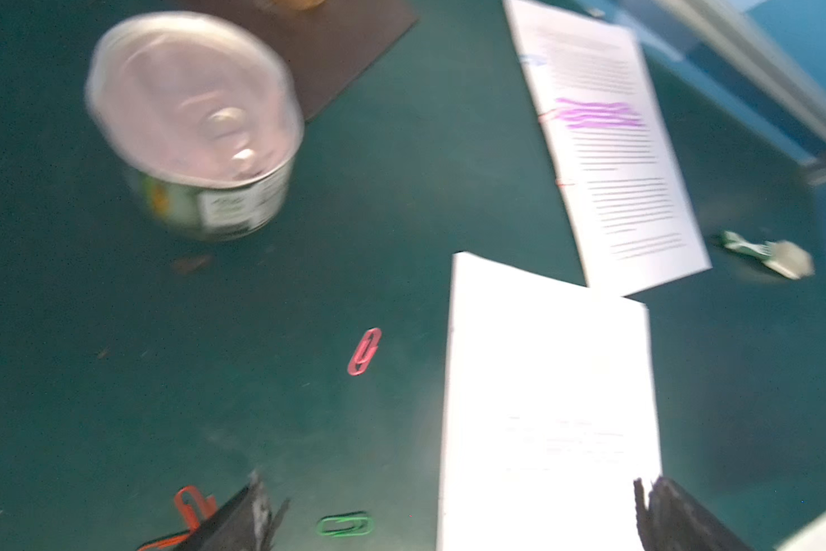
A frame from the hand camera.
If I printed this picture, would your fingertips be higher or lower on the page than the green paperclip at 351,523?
In the picture, the fingertips appear higher than the green paperclip at 351,523.

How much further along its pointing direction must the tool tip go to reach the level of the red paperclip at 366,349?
For the fingertips to be even with the red paperclip at 366,349, the arm must advance 12.3 centimetres.

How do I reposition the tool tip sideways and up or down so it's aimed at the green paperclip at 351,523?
Lining the jaws up with the green paperclip at 351,523 requires a translation of 5.8 centimetres left and 11.7 centimetres down.

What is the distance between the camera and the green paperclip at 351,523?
From the viewpoint of this photo, the green paperclip at 351,523 is 20.5 centimetres away.

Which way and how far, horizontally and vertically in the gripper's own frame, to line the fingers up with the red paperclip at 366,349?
The in-plane displacement from the gripper axis to the red paperclip at 366,349 amounts to 5.6 centimetres left and 5.4 centimetres down.

